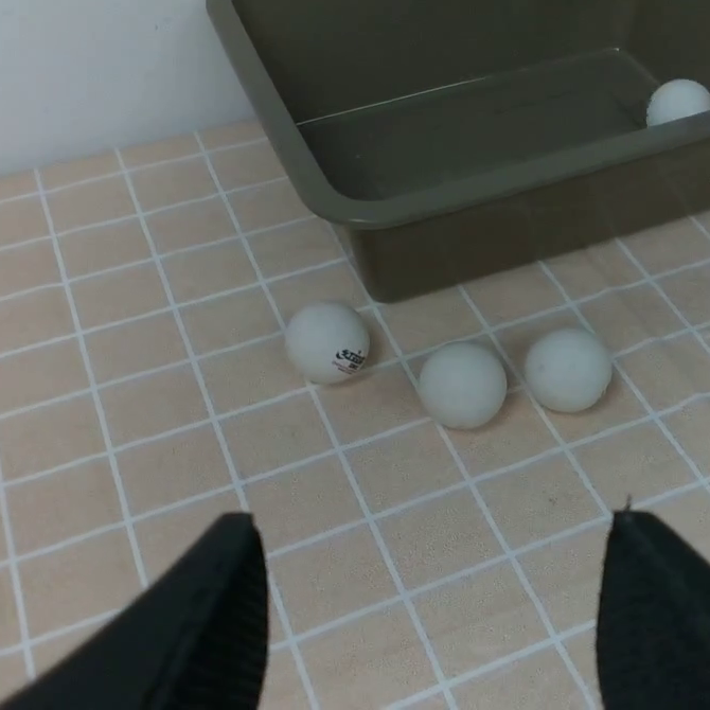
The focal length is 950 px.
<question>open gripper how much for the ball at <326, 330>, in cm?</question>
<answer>Maybe 3.9 cm.</answer>
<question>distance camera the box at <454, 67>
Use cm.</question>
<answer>Roughly 61.9 cm from the viewpoint.</answer>
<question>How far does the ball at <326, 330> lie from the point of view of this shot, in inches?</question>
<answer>I'd say 17.5 in.</answer>
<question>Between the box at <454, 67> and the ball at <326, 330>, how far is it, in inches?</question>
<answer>About 10.0 in, straight-line.</answer>
